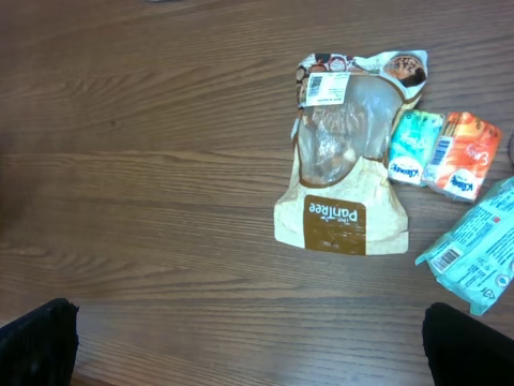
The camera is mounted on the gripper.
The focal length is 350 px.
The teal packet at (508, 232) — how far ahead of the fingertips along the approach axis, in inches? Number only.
8.1
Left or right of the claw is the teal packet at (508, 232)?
right
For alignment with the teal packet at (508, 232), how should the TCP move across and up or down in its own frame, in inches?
9.1 right, 3.8 down
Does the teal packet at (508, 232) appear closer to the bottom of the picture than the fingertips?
no
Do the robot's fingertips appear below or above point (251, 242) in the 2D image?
below
